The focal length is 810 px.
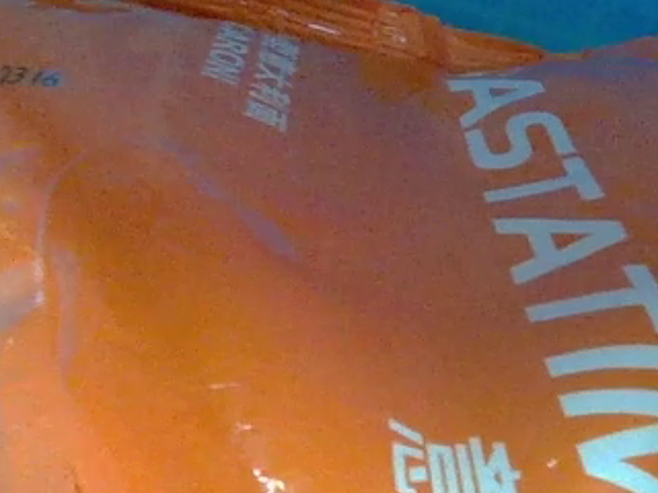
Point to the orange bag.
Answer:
(342, 284)

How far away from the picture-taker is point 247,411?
65mm

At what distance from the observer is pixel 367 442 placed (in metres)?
0.063

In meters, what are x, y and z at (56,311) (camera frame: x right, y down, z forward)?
(-0.025, 0.006, 0.078)

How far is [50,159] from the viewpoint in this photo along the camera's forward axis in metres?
0.088

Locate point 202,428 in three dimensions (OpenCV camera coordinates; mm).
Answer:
(-10, 15, 66)

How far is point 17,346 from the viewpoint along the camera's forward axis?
7.9 centimetres

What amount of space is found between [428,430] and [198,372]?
0.065 feet

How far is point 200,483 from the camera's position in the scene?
2.56 inches

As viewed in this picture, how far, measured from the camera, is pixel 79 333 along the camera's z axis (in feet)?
0.250

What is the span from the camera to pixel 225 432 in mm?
65

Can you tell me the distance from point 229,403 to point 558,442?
2.7 cm

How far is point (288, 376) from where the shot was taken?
67 millimetres

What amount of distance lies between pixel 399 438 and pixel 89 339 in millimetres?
30
